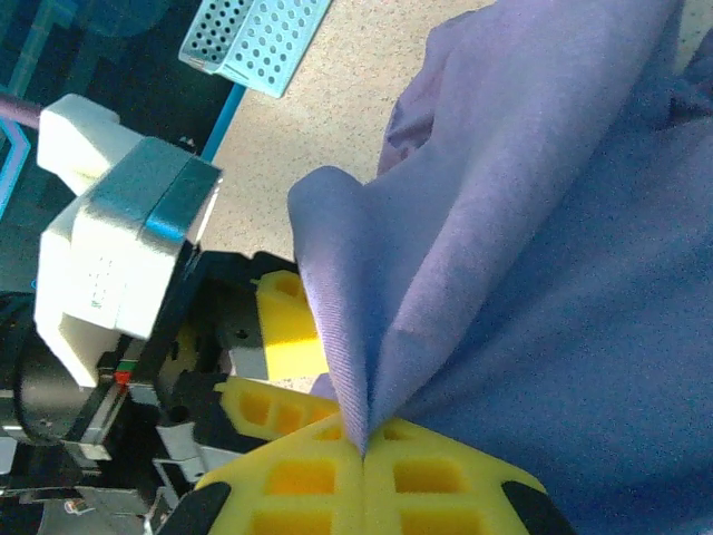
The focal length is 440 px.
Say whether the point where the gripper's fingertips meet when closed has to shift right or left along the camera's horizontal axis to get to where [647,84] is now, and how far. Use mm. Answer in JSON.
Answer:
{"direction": "right", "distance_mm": 135}

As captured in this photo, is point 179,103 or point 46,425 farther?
point 179,103

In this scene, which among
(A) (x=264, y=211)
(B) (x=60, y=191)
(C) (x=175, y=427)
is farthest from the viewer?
(B) (x=60, y=191)

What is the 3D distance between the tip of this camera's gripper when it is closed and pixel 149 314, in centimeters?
6.5

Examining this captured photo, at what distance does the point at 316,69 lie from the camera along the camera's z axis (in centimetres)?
50.6

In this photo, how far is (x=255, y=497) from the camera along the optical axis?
0.198 ft

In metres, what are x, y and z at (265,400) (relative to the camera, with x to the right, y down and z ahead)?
(-0.030, 0.042, 0.141)

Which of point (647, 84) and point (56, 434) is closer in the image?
point (56, 434)

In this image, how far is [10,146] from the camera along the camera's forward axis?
56.4cm

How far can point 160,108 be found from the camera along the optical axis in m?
0.65

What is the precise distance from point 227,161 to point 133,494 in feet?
1.75

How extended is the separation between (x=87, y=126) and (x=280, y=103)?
0.46 m

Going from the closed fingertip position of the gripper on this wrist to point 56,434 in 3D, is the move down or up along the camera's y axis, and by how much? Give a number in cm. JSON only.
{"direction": "down", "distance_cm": 2.4}

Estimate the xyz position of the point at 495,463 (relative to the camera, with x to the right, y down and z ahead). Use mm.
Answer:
(22, 30, 68)

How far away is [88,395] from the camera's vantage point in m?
0.15

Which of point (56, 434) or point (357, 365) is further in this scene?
point (56, 434)

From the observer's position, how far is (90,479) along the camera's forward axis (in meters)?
0.14

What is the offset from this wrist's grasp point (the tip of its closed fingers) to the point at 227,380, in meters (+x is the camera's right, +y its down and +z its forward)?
(-0.044, 0.001, 0.049)

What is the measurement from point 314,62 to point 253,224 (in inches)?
8.04

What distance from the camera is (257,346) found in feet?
0.63

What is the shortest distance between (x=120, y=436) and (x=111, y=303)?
50 mm

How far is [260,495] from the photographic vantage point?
6.1 cm

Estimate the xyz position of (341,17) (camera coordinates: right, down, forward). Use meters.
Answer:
(-0.019, -0.295, 0.501)

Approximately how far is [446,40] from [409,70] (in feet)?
0.20

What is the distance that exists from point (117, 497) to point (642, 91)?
0.874ft

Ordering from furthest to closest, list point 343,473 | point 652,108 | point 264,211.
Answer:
point 264,211
point 652,108
point 343,473

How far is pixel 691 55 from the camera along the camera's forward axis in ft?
0.76
